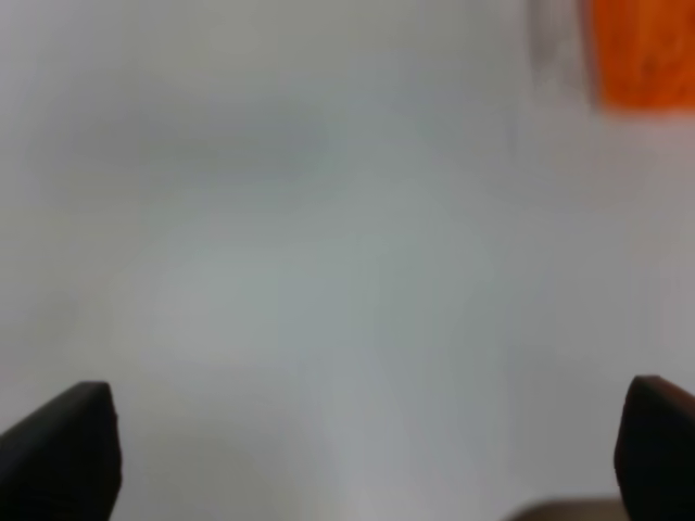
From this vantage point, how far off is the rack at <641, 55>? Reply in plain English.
39.6 cm from the camera.
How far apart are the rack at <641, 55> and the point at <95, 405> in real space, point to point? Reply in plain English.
Close to 38.8 cm.
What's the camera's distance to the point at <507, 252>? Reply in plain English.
I'd estimate 38.8 cm.
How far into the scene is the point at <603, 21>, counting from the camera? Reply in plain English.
Close to 42.5 cm.
